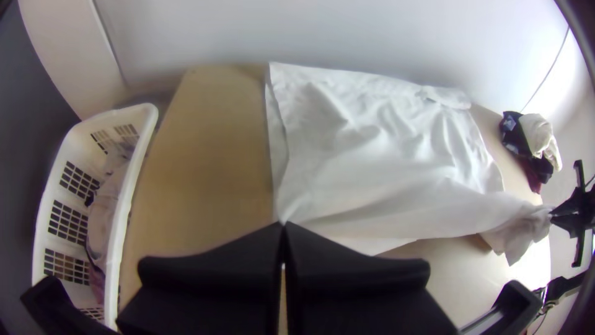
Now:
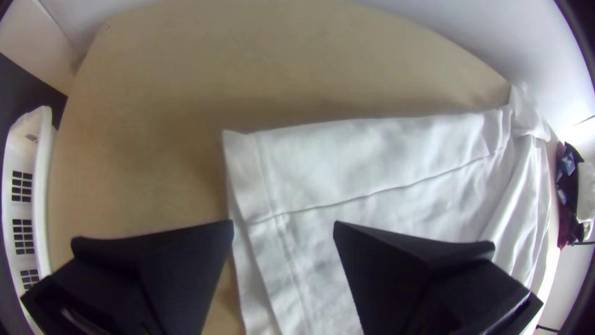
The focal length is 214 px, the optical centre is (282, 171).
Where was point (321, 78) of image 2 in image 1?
[313, 97]
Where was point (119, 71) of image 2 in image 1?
[215, 92]
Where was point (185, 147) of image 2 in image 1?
[261, 119]
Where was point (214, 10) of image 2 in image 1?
[262, 72]
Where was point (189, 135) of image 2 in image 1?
[263, 115]
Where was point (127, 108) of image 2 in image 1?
[227, 107]
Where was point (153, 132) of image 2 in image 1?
[244, 115]
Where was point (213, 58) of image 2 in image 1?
[267, 91]
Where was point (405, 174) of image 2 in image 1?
[352, 124]
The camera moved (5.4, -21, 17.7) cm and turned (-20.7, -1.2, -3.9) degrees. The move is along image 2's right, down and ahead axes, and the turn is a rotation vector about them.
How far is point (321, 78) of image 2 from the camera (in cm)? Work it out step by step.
Same point in image 1: (313, 97)
Lens distortion: too large to triangulate
Estimated depth ≈ 15.9 cm
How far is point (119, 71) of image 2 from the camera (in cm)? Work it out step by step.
Same point in image 1: (215, 92)
Lens distortion: too large to triangulate
Estimated depth ≈ 15.8 cm
